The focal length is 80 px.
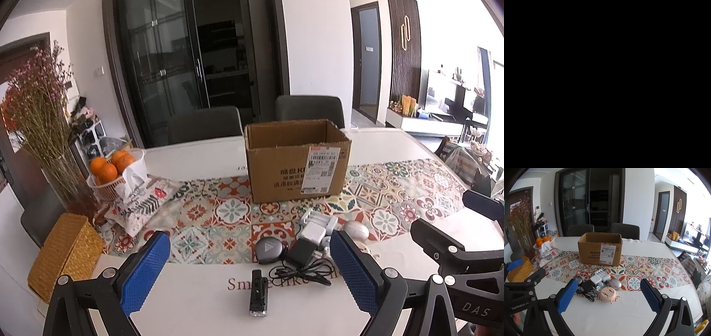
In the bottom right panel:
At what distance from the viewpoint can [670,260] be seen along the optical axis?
53.9 centimetres

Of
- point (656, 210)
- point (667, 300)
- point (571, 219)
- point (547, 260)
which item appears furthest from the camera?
point (656, 210)

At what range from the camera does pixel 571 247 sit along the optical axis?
0.650 m

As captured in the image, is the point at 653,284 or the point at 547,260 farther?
the point at 547,260

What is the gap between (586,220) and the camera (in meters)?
1.610

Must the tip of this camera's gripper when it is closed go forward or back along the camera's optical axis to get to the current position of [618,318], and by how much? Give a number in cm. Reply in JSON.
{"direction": "forward", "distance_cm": 11.5}

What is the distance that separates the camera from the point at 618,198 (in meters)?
1.347

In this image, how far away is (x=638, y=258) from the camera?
21.84 inches

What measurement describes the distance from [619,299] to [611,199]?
178.8cm

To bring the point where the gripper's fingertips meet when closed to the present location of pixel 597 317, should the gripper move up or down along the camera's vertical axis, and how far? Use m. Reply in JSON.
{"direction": "down", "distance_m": 0.201}

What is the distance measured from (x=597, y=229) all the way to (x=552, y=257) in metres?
2.648

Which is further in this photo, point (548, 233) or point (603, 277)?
point (548, 233)

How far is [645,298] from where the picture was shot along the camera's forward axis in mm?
307

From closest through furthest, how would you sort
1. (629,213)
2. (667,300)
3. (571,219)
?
(667,300)
(629,213)
(571,219)

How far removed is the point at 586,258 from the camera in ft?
1.495

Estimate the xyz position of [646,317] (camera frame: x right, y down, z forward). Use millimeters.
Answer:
(156, 254, 232)

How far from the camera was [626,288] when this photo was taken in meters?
0.359

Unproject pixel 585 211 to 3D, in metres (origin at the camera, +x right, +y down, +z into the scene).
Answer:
(-0.511, -1.003, 1.481)

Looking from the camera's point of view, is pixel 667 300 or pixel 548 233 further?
pixel 548 233

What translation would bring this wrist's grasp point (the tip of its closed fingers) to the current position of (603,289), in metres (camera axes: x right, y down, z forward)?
(-0.023, 0.102, 0.190)

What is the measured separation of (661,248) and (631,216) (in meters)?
0.998

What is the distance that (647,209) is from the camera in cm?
125.1

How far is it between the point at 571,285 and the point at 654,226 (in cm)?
408.4

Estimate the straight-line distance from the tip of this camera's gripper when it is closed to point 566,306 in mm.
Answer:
81

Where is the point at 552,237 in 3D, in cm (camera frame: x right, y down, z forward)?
(-61.4, -20.8, 69.5)

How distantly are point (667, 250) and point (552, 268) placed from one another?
103.4cm

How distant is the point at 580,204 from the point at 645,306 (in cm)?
193.2
